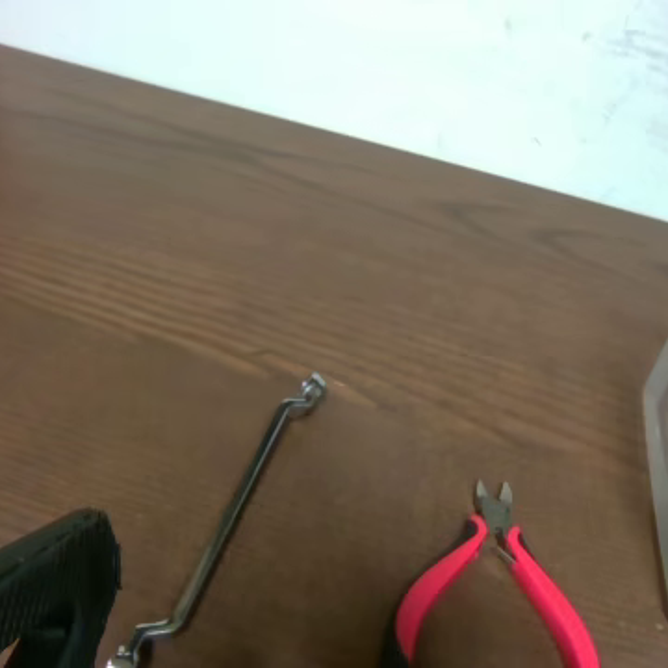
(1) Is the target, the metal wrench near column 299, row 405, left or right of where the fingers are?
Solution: left
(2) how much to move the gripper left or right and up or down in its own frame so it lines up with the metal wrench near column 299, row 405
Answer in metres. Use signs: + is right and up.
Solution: (-0.058, -0.099)
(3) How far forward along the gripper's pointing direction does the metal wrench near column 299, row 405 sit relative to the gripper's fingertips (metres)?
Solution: 0.196
